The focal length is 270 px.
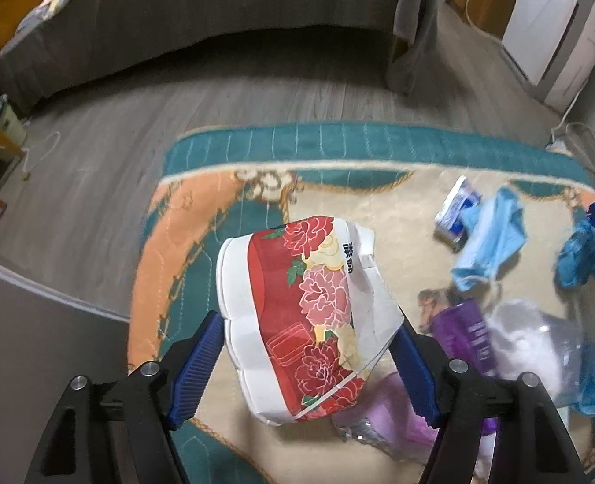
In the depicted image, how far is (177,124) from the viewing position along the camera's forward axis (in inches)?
22.01

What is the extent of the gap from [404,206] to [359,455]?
0.570 feet

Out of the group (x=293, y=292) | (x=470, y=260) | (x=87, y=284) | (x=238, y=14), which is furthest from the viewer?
(x=238, y=14)

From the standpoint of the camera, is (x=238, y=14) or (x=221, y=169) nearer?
(x=221, y=169)

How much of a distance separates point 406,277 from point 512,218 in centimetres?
9.6

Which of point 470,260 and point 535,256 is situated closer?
point 470,260

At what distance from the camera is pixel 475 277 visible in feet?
0.459

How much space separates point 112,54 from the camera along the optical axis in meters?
0.574

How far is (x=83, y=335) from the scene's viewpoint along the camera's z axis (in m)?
0.167

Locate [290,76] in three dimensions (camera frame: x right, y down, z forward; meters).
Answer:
(-0.020, -0.425, 0.603)

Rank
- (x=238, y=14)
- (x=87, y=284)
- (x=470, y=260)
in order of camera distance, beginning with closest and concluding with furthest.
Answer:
1. (x=470, y=260)
2. (x=87, y=284)
3. (x=238, y=14)

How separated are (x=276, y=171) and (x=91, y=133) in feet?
2.565

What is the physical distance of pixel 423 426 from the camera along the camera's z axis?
0.370ft

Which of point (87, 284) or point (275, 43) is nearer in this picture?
point (87, 284)

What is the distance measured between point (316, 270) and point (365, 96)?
0.595 meters

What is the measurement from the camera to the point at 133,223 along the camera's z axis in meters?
0.462

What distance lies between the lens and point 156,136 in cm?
54.9

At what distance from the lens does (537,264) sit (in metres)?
0.162

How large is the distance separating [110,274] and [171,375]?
478mm

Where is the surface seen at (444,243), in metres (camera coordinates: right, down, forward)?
(0.106, 0.001, 0.176)

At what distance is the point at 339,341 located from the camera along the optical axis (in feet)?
0.309

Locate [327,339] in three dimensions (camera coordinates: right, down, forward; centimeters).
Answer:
(1.1, 3.6, 9.5)

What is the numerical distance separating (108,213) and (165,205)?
0.415 m
